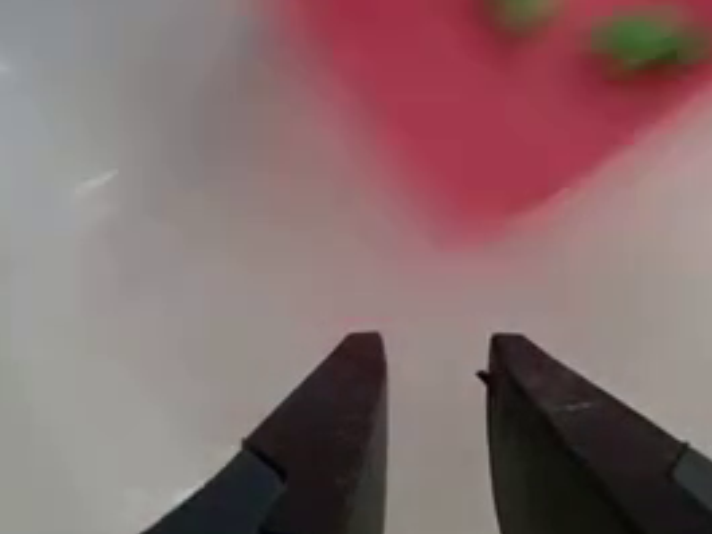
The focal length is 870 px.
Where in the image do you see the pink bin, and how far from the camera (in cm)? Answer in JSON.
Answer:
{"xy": [595, 1], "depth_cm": 27.4}

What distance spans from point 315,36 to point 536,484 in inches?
8.34

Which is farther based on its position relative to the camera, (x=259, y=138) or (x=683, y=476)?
(x=259, y=138)

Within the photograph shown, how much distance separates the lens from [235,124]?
0.879 ft

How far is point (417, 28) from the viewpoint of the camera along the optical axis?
273mm

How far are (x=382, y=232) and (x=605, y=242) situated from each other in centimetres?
6.6

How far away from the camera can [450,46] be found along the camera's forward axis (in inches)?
10.70

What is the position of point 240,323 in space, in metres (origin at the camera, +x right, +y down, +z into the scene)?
(-0.033, 0.016, 0.254)

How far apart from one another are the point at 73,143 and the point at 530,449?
21.4 cm

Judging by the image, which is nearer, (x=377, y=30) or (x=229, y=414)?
(x=229, y=414)

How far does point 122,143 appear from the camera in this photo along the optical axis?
26.7 cm

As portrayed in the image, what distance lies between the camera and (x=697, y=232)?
0.259 meters

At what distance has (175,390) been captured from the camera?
25.0 centimetres

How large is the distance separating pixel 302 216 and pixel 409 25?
0.070 m

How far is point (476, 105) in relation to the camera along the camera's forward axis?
0.267 meters

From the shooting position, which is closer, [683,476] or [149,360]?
[683,476]

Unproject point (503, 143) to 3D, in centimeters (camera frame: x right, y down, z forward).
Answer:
(4.5, -3.8, 26.4)

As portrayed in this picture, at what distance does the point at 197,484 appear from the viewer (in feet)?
0.803
